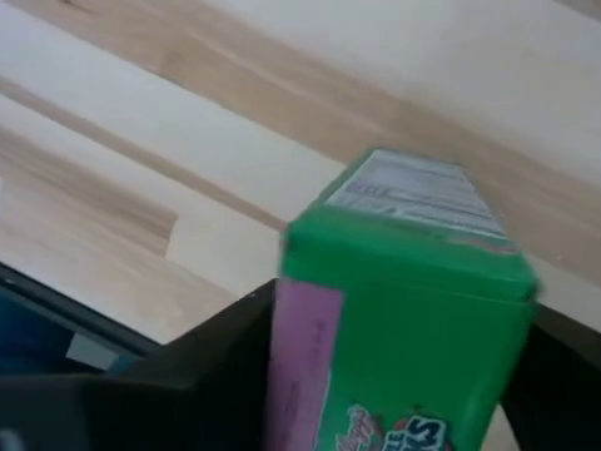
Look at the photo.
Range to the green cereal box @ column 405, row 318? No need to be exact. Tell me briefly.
6 centimetres.
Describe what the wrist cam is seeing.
A blurry green box with a purple strip and a Kellogg's-style logo sits between dark gripper fingers above a light wood surface.
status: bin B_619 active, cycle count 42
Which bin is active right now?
B_619
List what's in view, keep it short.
A small printed carton, dark gripper parts, a striped wood surface, and something dark blue at the left edge.
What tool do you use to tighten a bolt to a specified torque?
A torque wrench.
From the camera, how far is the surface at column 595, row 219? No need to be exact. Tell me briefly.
I'd say 16 centimetres.
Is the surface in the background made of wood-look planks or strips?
Yes, it is.
